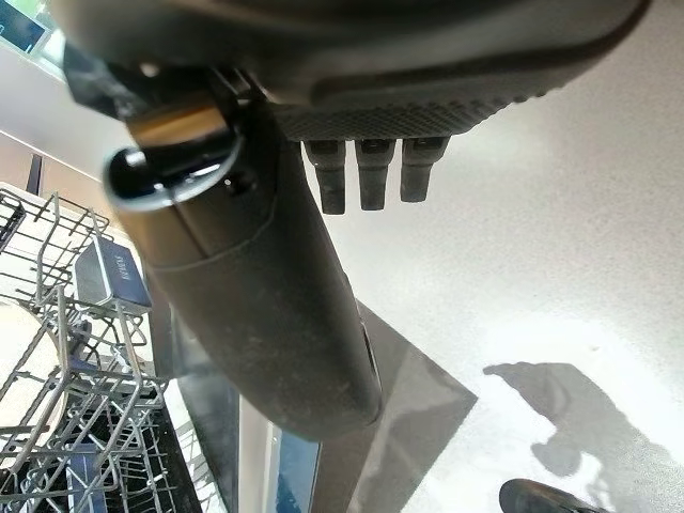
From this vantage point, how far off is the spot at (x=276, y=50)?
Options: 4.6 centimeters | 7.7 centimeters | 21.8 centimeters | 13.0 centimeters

4.6 centimeters

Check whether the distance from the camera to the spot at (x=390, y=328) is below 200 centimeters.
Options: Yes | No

Yes

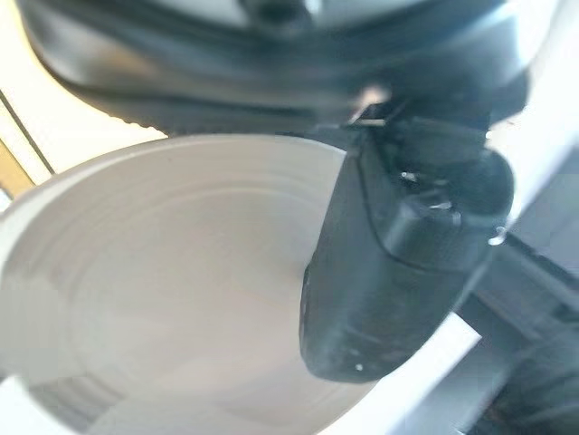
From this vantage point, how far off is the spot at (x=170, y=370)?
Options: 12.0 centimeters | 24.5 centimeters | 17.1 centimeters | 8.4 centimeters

8.4 centimeters

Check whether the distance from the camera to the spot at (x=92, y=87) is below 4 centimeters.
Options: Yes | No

No

